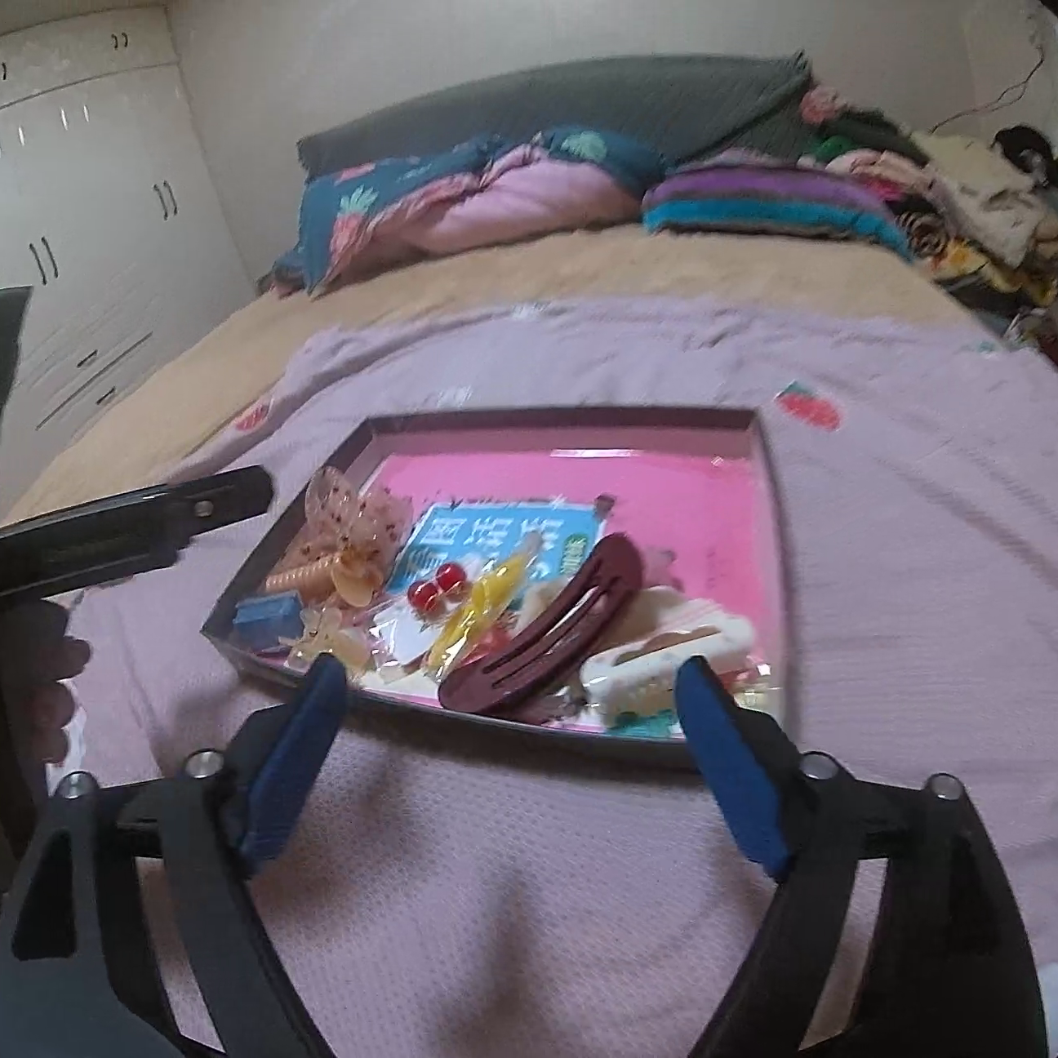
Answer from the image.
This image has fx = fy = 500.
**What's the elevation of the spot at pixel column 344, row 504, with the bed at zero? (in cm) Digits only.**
3.0

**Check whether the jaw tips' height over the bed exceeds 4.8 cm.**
Yes.

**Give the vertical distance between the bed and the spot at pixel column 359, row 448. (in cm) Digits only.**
2.2

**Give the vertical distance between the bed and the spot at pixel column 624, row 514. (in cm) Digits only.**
0.0

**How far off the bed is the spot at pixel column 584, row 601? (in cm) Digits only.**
3.3

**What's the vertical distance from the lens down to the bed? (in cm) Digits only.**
20.2

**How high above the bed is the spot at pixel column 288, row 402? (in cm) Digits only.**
2.1

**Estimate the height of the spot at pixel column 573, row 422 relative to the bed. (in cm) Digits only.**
2.1

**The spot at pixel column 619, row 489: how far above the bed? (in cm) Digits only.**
0.0

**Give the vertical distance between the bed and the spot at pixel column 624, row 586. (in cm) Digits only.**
4.7

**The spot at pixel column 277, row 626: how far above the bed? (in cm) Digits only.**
2.2

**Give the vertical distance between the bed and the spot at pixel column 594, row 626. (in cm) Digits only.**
3.3

